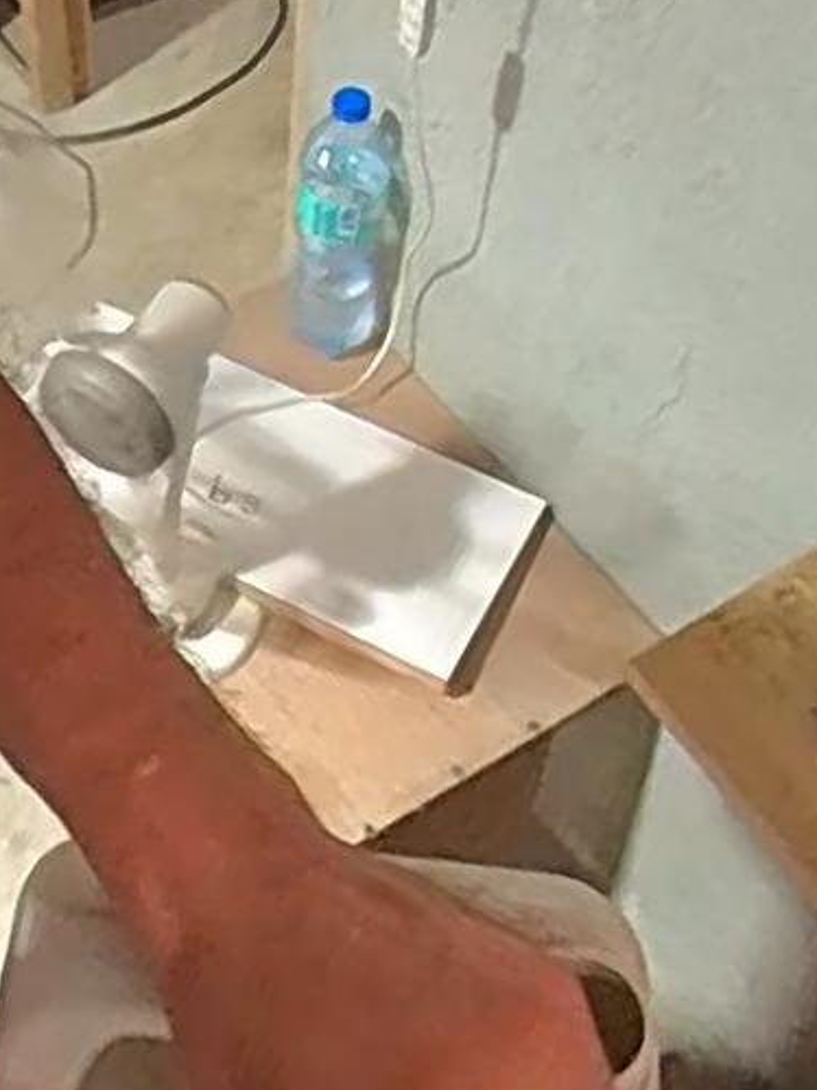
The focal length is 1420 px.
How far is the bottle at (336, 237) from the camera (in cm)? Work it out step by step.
Opposite edges: (350, 84), (338, 358)
True size ≈ 24.2 cm
Size in pixels = √((350 − 338)² + (358 − 84)²) = 274 px
Depth = focal length × true size ÷ size in pixels = 1420 × 24.2 ÷ 274 = 125.4 cm
